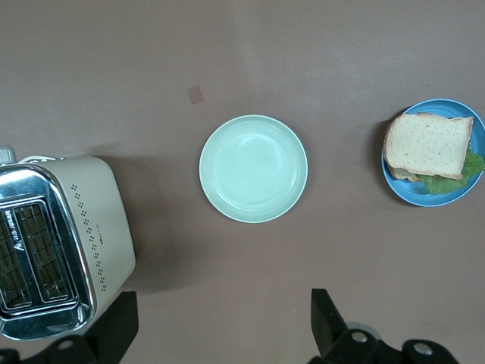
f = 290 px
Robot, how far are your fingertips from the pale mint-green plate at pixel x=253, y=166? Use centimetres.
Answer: The pale mint-green plate at pixel x=253, y=166 sits 40.6 centimetres from the gripper's fingertips.
